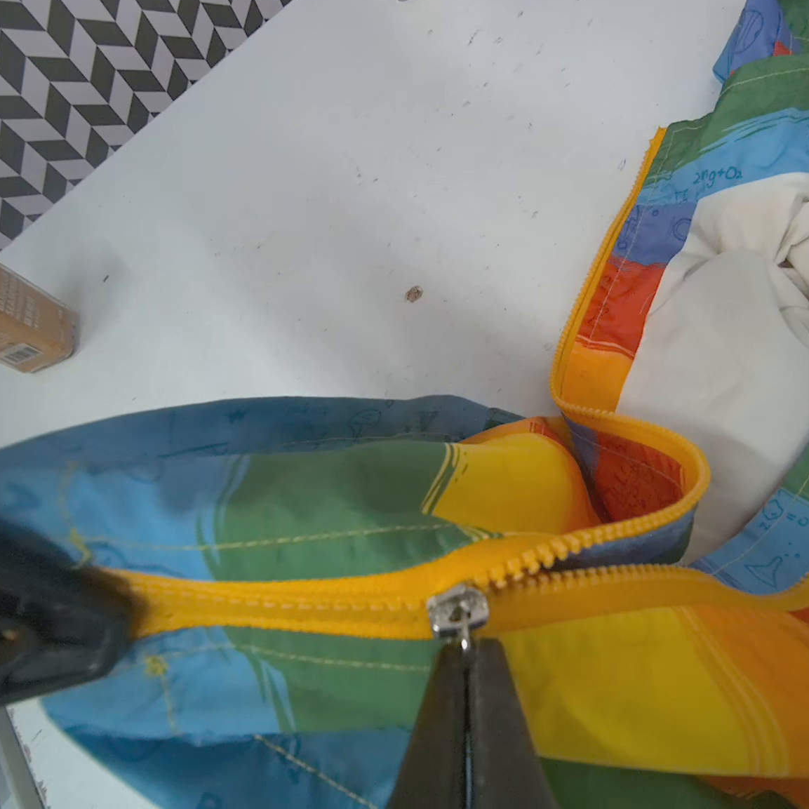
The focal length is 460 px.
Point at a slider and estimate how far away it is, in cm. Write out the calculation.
Pixel: (453, 613)
Endpoints: (431, 597), (479, 627)
Span in the image = sqrt((479 - 431)^2 + (627 - 597)^2) = 57 px
Physical span ≈ 1.0 cm
Distance = focal length * physical span / span in the image = 460 * 1.0 / 57 = 8.1 cm
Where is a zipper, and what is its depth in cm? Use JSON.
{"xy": [302, 600], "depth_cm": 9.7}
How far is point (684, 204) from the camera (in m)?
0.28
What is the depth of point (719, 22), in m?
0.37
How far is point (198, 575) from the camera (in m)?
0.10
